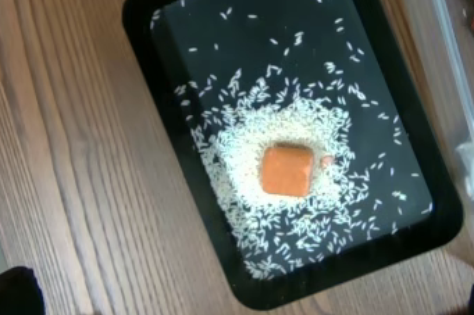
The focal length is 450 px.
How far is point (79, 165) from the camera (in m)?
0.40
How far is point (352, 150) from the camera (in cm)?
37.5
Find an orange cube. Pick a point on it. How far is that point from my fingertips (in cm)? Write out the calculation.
Where the fingertips would meet: at (251, 292), depth: about 9.5 cm
Orange cube: at (287, 165), depth: about 35.5 cm
Forward = object depth - fingertip depth = 35.5 - 9.5 = 26.0 cm
Right of the fingertips: about 2.6 cm
Down from the fingertips: about -0.8 cm
Distance = sqrt(forward^2 + right^2 + down^2) = sqrt(26.0^2 + 2.6^2 + (-0.8)^2) = 26.1 cm
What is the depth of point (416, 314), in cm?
38.0
